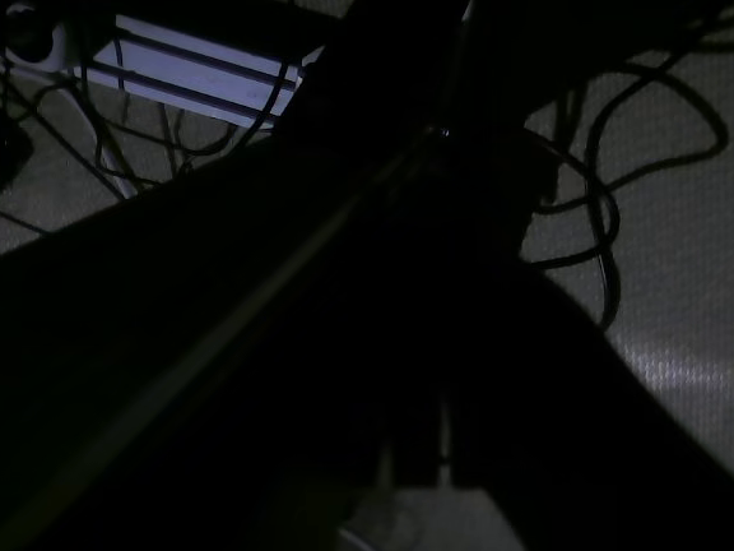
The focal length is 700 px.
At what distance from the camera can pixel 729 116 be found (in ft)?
1.75

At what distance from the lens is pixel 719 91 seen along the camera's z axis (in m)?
0.53

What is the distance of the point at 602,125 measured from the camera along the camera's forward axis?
55.7 cm

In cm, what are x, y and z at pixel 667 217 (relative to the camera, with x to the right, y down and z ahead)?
(25.5, -4.9, 57.2)

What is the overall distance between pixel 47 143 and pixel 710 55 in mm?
582

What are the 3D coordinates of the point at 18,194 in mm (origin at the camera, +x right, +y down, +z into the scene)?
(-332, -77, 707)

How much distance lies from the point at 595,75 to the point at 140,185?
41.6cm

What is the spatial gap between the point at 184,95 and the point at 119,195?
0.16 metres

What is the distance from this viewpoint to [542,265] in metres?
0.61

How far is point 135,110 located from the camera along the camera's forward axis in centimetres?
64.1

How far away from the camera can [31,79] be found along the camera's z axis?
653mm

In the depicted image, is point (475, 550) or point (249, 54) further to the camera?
point (475, 550)

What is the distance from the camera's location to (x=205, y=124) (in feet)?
2.06

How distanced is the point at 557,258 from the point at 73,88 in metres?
0.45

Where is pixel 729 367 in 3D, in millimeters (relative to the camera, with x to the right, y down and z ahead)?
(332, 85, 608)

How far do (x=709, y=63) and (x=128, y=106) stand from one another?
1.602ft

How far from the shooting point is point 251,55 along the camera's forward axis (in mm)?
539

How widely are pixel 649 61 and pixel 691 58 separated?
32mm

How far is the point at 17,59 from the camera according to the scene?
0.52 m
